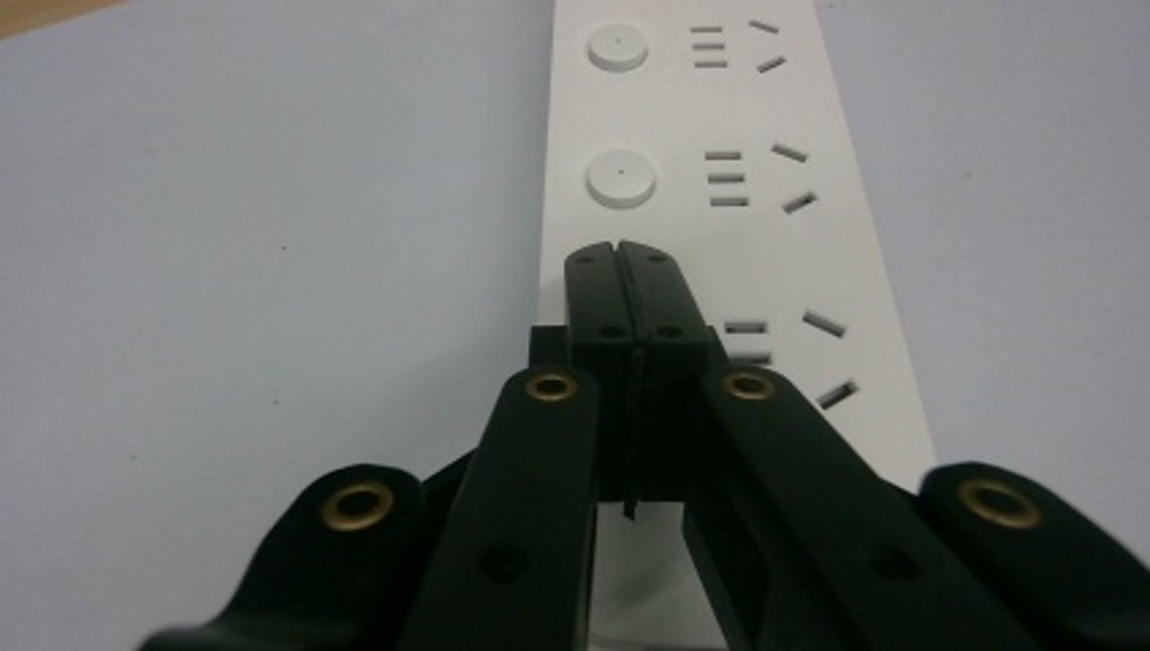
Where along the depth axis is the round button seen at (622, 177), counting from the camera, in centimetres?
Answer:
13.1 centimetres
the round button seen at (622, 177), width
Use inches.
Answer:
0.6 inches
